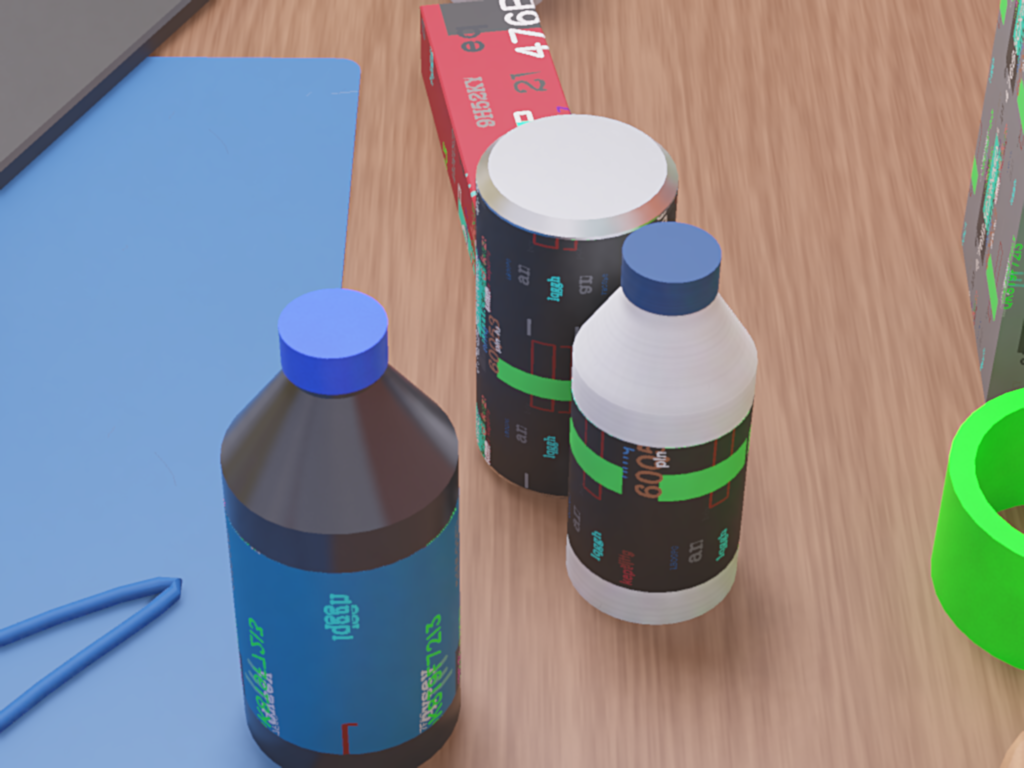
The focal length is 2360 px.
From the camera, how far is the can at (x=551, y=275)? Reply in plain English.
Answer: The scene depth at the can at (x=551, y=275) is 75.4 cm.
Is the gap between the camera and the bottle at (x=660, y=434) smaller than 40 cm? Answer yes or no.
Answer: no
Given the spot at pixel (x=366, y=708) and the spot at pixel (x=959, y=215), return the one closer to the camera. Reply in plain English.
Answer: For the spot at pixel (x=366, y=708) versus the spot at pixel (x=959, y=215), closer to the camera is the spot at pixel (x=366, y=708).
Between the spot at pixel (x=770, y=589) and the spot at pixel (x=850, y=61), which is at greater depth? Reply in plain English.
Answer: Between the spot at pixel (x=850, y=61) and the spot at pixel (x=770, y=589), the one that lies farther from the camera is the spot at pixel (x=850, y=61).
